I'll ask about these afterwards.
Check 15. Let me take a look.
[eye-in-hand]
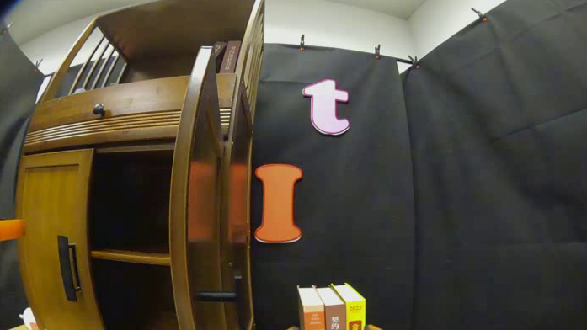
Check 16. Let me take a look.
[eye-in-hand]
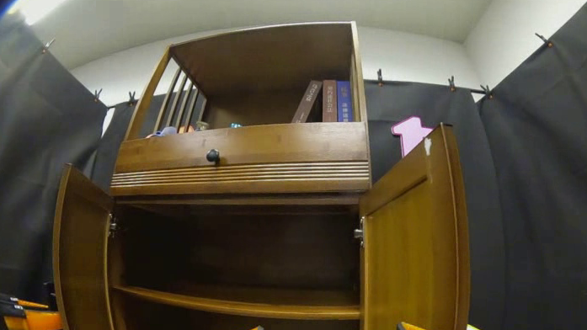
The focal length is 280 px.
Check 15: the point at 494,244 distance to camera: 23.9 in
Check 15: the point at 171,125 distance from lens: 17.3 in
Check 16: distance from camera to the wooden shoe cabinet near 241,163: 19.1 in
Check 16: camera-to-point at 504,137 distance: 37.6 in
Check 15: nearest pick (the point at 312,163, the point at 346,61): the point at 312,163
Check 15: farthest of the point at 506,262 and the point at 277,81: the point at 277,81
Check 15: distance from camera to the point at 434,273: 33.2 in
